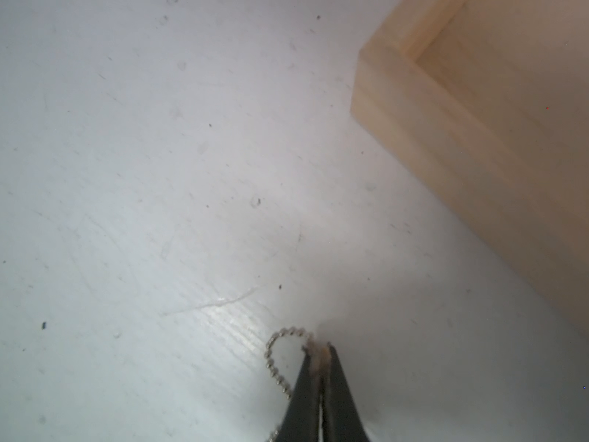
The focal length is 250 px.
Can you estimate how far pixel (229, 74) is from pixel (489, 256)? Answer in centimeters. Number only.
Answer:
11.1
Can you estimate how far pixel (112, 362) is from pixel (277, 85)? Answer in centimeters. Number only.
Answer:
11.5
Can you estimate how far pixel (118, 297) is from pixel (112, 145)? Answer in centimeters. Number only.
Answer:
5.3
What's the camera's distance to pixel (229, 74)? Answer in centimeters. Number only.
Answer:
9.3
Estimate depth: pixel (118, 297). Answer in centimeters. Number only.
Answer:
10.0
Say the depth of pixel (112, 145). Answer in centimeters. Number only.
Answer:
9.9
